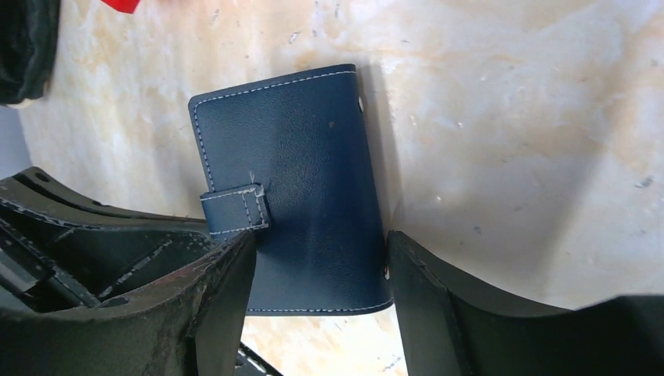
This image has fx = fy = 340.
To fit around the navy card holder, the fingers should spread 79 mm.
Measured from the camera, the closer of the table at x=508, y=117 and the navy card holder is the table.
